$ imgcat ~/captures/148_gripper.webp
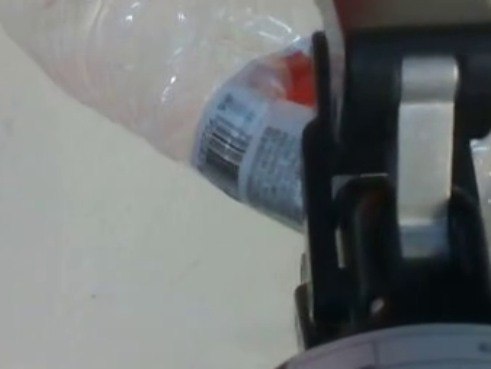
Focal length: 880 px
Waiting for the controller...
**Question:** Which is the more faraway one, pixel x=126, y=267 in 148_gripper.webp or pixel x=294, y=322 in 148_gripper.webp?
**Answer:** pixel x=294, y=322 in 148_gripper.webp

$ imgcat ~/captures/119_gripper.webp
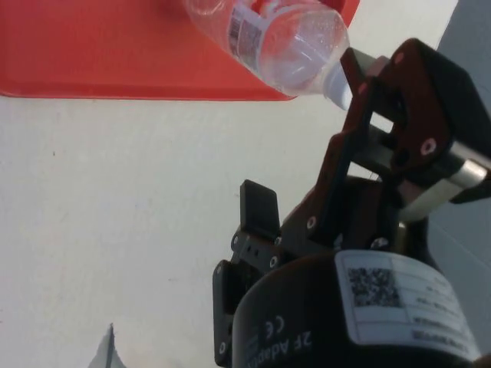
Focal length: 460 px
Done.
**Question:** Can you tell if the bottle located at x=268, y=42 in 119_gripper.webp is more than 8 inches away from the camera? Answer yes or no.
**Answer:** yes

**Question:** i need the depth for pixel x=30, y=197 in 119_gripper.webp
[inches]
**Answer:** about 19.2 inches

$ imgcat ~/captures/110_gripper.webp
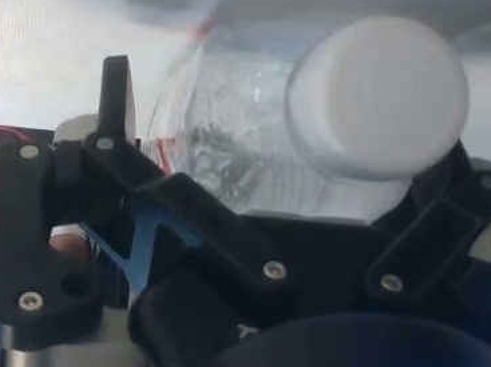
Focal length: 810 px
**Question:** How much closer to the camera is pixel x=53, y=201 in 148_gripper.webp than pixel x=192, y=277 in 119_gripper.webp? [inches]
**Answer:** 5.7 inches

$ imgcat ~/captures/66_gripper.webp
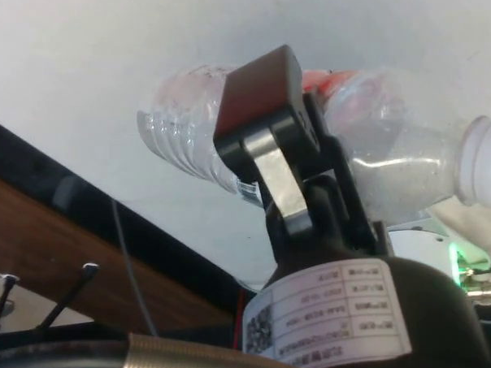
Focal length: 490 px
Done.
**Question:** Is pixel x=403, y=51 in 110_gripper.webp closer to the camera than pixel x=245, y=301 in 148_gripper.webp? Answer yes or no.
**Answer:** yes

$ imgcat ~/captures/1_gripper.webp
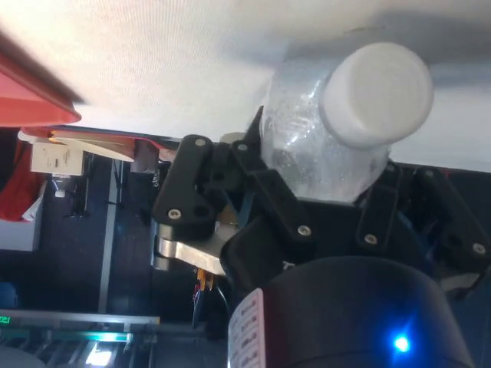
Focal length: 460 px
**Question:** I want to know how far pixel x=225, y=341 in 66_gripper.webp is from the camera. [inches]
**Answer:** about 49.7 inches

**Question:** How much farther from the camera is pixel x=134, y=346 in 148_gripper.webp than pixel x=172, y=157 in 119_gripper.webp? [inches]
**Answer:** 4.8 inches

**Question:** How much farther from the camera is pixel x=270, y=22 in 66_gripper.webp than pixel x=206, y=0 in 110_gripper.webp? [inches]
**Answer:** 9.4 inches

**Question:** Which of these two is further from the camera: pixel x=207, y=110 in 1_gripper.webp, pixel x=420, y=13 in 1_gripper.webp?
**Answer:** pixel x=207, y=110 in 1_gripper.webp

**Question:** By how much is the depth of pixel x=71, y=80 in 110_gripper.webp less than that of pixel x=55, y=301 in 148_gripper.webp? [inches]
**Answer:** 8.7 inches

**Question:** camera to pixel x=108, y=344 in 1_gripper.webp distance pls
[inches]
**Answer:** about 167.0 inches

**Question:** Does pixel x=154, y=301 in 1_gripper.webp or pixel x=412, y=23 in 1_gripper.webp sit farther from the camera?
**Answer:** pixel x=154, y=301 in 1_gripper.webp

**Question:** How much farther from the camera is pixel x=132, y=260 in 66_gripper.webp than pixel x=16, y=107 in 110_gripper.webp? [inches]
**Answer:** 19.4 inches

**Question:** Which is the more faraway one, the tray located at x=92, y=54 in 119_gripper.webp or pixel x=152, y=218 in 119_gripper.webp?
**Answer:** pixel x=152, y=218 in 119_gripper.webp

